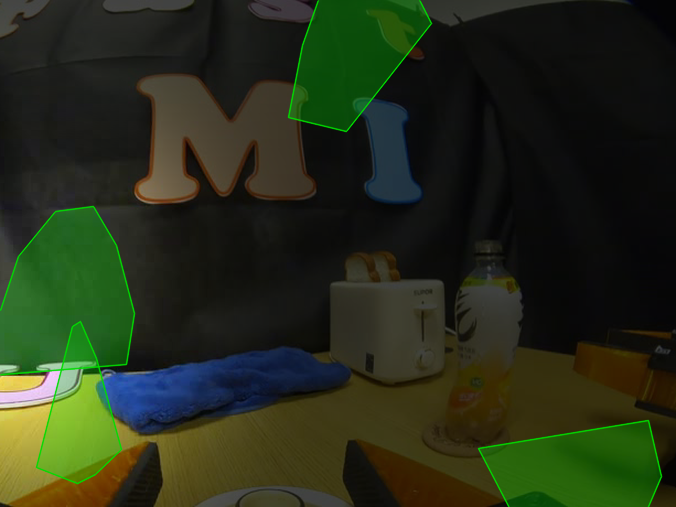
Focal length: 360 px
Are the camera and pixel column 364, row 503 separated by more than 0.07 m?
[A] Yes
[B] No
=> [A]
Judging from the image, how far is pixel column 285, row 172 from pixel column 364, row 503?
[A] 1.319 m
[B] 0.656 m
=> [B]
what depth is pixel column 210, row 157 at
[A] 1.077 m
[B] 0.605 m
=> [B]
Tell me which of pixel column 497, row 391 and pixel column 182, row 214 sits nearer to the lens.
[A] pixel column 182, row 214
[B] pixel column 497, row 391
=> [B]
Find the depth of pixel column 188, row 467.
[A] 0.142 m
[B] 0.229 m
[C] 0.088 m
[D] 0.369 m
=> [B]
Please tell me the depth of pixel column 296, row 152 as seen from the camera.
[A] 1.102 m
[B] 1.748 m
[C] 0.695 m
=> [C]
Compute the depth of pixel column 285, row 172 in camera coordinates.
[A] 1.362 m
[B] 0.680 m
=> [B]
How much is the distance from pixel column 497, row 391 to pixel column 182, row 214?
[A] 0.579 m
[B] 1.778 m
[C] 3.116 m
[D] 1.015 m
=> [A]
